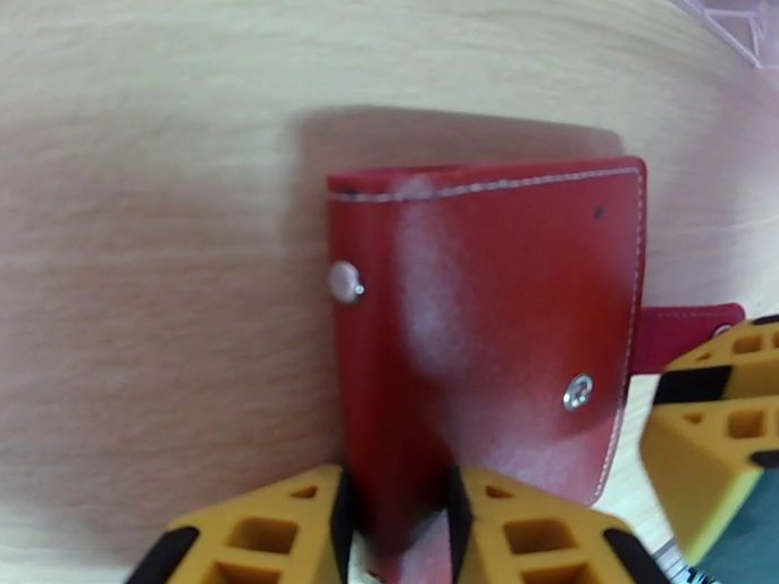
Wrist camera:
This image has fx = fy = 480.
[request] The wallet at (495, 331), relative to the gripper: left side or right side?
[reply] Looks like right.
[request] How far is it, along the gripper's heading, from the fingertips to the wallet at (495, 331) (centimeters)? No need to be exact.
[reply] About 1 centimeter.
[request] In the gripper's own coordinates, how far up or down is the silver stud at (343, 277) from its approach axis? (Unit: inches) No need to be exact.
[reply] The TCP, moving up or down in the tool frame to center on the silver stud at (343, 277), needs to go 2 inches up.
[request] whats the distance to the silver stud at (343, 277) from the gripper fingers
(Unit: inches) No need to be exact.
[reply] The fingertips are 2 inches from the silver stud at (343, 277).
